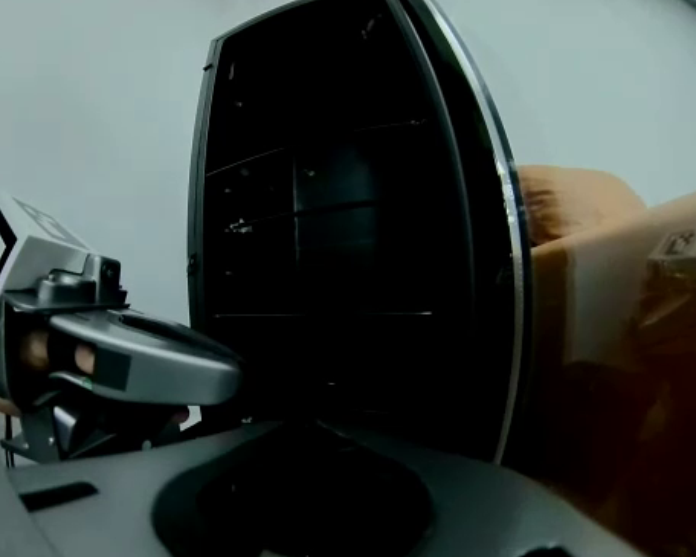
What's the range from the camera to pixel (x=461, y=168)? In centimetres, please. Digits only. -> 18
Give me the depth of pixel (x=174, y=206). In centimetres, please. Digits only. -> 59
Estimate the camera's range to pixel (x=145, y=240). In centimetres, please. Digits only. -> 49
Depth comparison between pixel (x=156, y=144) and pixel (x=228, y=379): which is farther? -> pixel (x=156, y=144)
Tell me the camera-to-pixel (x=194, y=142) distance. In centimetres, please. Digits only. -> 30
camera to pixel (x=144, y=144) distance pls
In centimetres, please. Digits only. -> 47
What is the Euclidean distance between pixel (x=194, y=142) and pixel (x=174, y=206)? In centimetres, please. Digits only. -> 40
